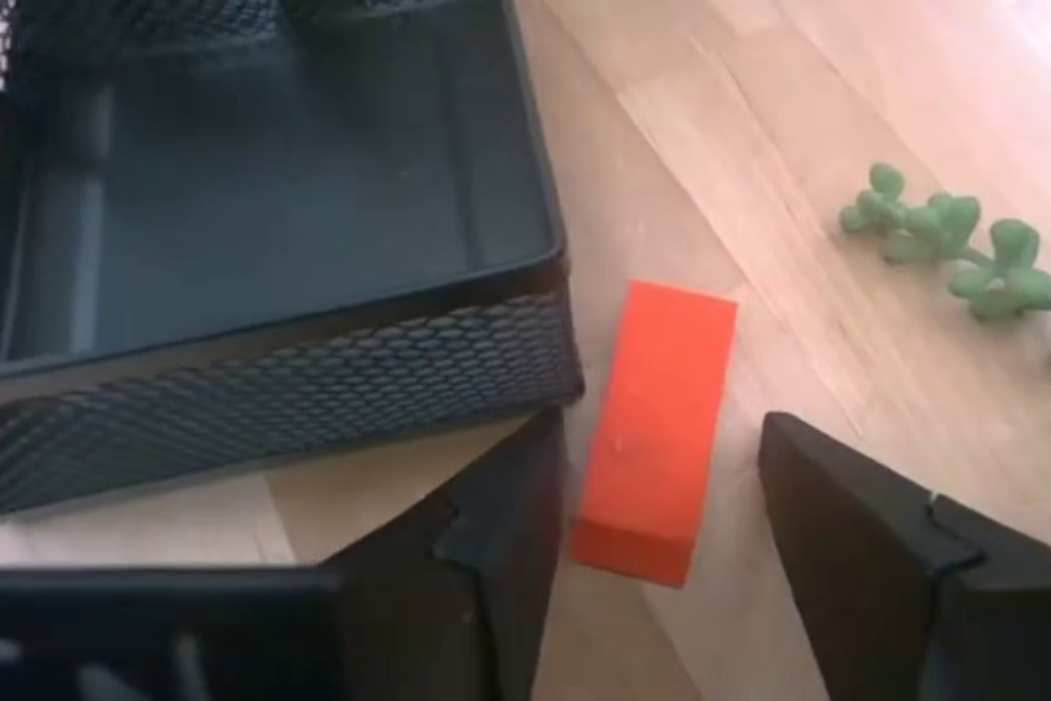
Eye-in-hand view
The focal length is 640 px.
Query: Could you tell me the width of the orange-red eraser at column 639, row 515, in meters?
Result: 0.017 meters
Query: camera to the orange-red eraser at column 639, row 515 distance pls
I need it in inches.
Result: 3.6 inches
